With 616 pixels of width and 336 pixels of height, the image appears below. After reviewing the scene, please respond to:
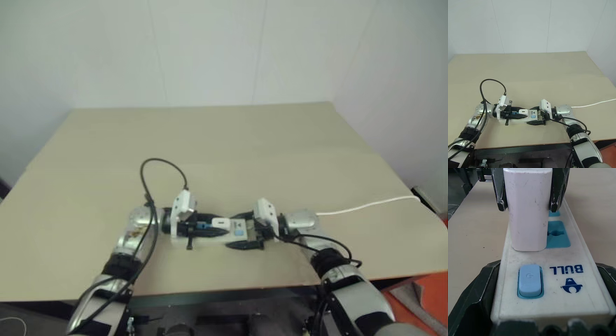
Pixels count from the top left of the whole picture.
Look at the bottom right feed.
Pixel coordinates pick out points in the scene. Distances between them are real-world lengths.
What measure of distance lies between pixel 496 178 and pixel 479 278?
0.056 metres

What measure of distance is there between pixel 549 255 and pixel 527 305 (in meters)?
0.034

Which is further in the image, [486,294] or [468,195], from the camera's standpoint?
[468,195]

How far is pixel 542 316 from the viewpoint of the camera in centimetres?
6.0

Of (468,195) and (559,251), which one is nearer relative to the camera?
(559,251)

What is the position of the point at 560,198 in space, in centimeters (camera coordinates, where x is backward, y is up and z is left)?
(-7.4, 2.9, -1.6)

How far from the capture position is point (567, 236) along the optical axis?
3.89 inches

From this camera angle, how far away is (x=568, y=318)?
0.199ft

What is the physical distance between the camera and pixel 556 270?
0.253ft

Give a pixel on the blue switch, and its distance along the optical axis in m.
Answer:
(528, 281), 0.069 m

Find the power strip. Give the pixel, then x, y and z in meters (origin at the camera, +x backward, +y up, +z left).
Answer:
[559, 283], at (-0.071, -0.016, -0.014)

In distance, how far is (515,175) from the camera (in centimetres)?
6.4

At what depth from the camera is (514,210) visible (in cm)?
7.4

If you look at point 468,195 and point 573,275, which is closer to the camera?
point 573,275

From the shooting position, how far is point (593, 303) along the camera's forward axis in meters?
0.062

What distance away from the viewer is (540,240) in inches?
3.37

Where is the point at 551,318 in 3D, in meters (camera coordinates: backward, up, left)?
(-0.060, -0.029, -0.009)

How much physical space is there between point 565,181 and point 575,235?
1.49 inches

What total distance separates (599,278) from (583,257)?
0.054 feet
